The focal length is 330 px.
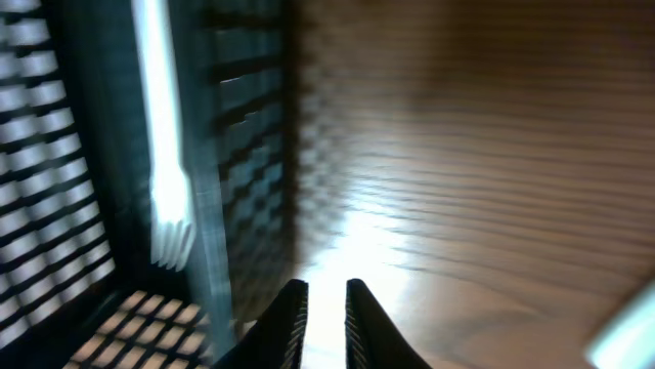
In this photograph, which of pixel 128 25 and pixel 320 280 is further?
pixel 320 280

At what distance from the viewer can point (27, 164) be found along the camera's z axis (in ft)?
0.473

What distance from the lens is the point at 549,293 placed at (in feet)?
0.501

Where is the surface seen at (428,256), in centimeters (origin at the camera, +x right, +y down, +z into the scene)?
(5.0, 3.5, 16.0)

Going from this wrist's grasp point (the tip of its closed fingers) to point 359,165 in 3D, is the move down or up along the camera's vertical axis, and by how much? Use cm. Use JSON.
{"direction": "up", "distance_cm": 4.3}

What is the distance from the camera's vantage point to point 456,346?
0.177 m

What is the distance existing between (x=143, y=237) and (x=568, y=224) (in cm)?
21.1

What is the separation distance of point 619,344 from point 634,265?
43 millimetres

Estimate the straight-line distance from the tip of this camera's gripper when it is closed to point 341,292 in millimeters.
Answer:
90

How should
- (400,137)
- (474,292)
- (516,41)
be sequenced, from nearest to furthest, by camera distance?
(516,41)
(400,137)
(474,292)

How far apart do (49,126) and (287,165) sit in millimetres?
111

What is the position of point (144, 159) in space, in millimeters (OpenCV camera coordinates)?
(-91, -12, 167)

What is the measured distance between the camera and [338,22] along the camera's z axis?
128mm

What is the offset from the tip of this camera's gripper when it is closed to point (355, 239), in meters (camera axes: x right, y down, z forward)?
(0.016, -0.007, 0.070)

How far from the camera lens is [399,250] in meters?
0.162

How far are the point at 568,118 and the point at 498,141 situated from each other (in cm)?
2.5

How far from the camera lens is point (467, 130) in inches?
5.23

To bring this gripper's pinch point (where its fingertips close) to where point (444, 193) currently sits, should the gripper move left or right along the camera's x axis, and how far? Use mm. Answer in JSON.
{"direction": "right", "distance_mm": 53}

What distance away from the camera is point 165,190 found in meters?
0.169

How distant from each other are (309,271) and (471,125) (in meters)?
0.108

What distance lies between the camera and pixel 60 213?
0.158 m

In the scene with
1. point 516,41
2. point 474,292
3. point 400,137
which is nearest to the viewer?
point 516,41

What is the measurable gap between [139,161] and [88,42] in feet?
0.188

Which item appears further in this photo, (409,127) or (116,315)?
(116,315)

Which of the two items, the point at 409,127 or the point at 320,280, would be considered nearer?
the point at 409,127

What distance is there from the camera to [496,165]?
0.136 meters

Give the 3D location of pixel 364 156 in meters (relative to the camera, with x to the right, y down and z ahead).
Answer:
(0.018, -0.012, 0.147)
